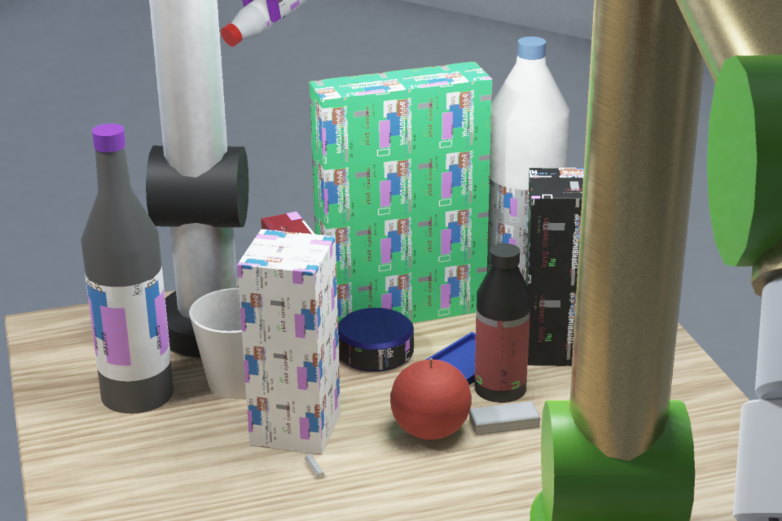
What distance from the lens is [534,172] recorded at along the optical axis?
151.0 centimetres

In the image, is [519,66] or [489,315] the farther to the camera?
[519,66]

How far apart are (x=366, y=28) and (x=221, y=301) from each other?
131.75 inches

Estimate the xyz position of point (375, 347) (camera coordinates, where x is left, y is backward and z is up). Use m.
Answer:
(0.016, -1.528, -0.092)

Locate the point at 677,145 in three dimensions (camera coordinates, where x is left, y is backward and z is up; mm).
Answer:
(-212, -1062, 85)

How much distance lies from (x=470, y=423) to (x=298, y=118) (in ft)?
8.95

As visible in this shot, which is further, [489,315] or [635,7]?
[489,315]

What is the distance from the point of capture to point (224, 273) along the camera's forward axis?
5.110 feet

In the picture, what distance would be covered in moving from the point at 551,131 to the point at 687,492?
495 millimetres

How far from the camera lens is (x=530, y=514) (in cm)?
128.0

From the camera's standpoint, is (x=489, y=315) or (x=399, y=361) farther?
(x=399, y=361)

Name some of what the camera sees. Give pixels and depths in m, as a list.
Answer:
- bottle (255, 20): 1.981 m
- can (375, 339): 1.537 m

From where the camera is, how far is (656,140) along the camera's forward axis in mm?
1055

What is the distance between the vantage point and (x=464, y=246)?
1.61 meters

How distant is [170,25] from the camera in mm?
1413

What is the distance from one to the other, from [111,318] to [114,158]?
0.17m

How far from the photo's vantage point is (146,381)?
146.6 centimetres

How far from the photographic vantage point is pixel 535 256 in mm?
1489
